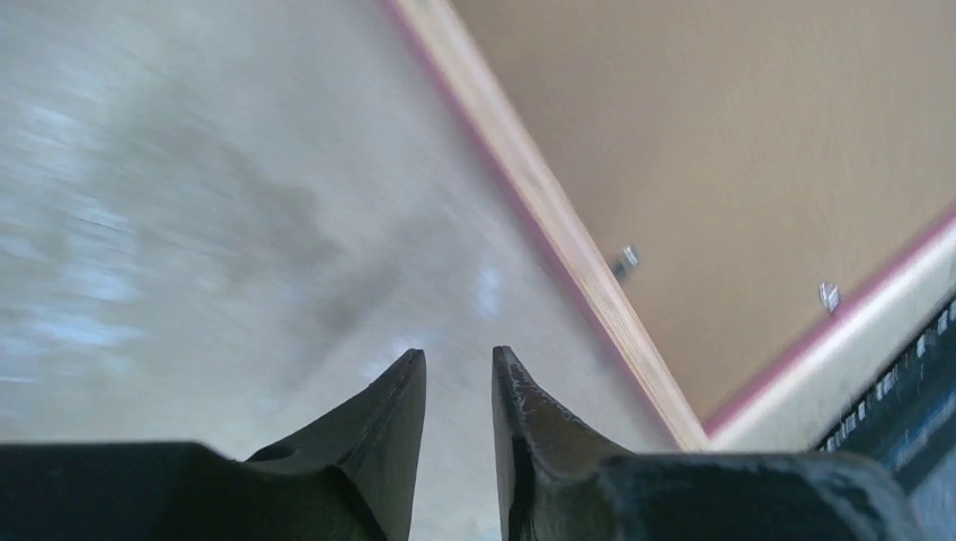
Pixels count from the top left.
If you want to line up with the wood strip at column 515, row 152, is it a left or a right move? right
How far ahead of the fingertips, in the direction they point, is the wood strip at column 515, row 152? ~8.2 cm
